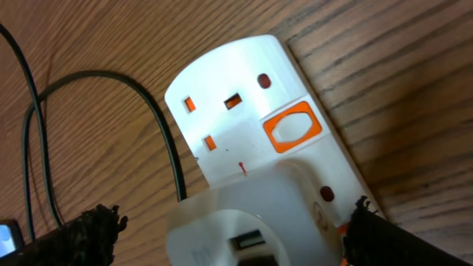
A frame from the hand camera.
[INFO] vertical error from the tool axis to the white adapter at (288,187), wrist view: up by 21 millimetres
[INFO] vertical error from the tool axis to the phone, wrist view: down by 170 millimetres
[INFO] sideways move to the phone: left by 268 millimetres
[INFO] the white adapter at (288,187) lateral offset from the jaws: right by 18 millimetres
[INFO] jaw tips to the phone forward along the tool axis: 132 millimetres
